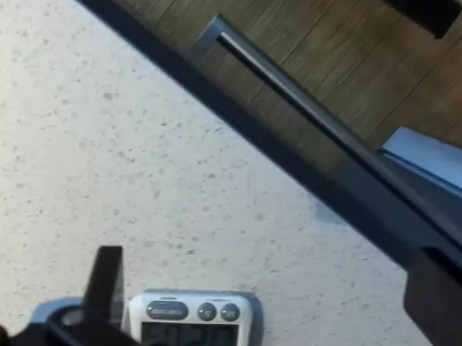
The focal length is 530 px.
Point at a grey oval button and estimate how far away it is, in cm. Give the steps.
Location: (163, 310)
Opposite edges: (146, 310), (187, 310)
Size in the image = 187 - 146 = 41 px
Physical size ≈ 2.7 cm
Depth = focal length · physical size / size in the image = 530 · 2.7 / 41 = 34.9 cm
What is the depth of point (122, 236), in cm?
34.0
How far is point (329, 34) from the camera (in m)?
1.220
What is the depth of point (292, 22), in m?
1.216
